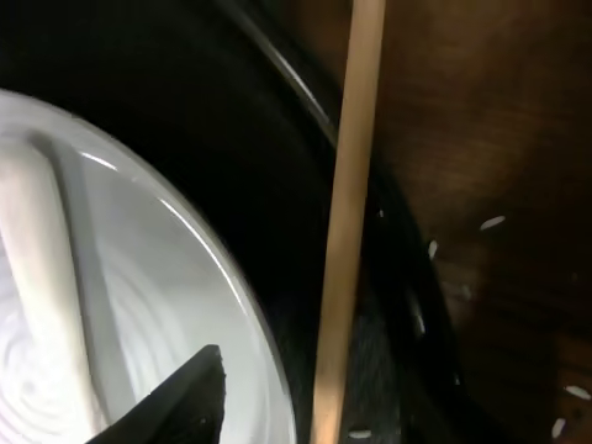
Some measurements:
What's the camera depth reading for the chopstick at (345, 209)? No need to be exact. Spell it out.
ninety-six millimetres

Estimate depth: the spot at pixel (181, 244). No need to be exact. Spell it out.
one hundred twenty-one millimetres

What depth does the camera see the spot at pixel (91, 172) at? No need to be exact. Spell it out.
one hundred twenty-two millimetres

